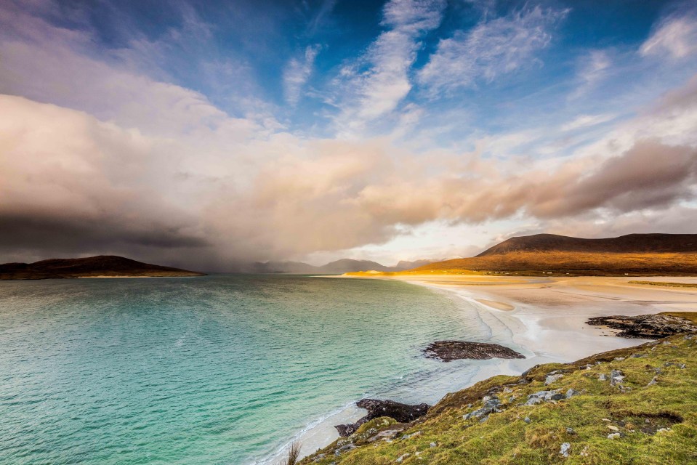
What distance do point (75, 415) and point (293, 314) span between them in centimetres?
3825

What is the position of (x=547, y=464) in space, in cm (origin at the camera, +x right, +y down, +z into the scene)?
(531, 619, 735)

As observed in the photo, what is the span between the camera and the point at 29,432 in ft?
54.4

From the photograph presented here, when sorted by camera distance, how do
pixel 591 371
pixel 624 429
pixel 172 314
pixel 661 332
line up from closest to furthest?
pixel 624 429 → pixel 591 371 → pixel 661 332 → pixel 172 314

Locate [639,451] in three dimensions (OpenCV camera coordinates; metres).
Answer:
(7.44, 5.61, 7.05)

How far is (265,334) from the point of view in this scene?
126 feet

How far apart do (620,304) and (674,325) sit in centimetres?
2931

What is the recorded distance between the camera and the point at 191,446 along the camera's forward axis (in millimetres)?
15180

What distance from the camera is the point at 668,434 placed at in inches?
295

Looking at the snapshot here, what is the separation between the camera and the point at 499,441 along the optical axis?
28.9 feet

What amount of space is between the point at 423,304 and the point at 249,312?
4034 centimetres

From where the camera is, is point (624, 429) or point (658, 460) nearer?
point (658, 460)

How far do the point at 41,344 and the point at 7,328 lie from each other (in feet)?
62.3

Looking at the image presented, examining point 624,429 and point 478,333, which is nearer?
point 624,429

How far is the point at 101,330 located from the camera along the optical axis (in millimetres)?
41188

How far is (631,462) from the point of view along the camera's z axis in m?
6.64

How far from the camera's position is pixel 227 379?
2361 cm

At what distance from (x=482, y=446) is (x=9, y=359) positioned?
4514cm

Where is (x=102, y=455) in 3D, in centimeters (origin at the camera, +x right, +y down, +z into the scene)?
(-1313, 1191, 1474)

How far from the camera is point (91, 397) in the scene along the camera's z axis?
826 inches

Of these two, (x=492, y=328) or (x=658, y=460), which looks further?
(x=492, y=328)

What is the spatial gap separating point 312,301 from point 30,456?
208ft

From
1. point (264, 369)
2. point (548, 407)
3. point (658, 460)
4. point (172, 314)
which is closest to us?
point (658, 460)
